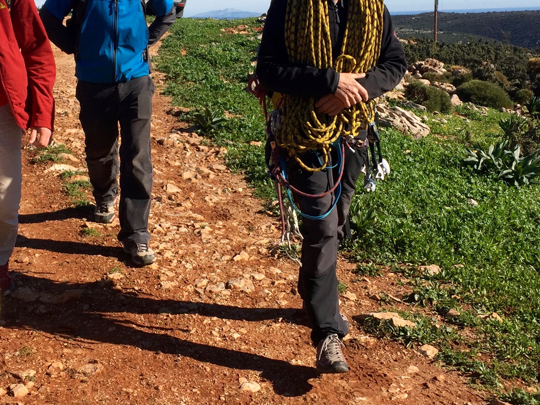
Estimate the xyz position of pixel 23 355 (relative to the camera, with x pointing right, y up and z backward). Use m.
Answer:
(-1.34, -0.83, -3.55)

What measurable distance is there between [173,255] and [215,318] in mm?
983

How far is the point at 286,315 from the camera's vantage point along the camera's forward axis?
432cm

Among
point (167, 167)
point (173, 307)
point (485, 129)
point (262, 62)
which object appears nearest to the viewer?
point (262, 62)

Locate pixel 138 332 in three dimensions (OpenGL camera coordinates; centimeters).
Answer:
(-80, -77, -395)

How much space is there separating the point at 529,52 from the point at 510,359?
179 ft

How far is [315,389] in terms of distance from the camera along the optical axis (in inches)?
139

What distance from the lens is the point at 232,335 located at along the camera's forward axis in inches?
158

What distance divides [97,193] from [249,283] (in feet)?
5.23

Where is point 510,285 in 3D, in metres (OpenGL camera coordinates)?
(1.74, -0.59, -4.87)

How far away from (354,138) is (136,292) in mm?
1898

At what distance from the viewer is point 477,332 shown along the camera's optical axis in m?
4.25

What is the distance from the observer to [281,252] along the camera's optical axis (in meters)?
5.19

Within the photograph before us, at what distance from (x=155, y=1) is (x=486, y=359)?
330cm

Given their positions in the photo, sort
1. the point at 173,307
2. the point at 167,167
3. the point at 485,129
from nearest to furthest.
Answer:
the point at 173,307 < the point at 167,167 < the point at 485,129

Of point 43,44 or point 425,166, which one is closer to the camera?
point 43,44

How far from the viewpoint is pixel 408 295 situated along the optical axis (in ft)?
15.4

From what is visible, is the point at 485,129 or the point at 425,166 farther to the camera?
the point at 485,129

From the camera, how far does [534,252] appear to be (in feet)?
18.3

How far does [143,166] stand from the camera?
4.59 meters

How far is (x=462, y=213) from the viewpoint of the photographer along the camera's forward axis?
6299mm

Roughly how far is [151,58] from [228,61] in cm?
207
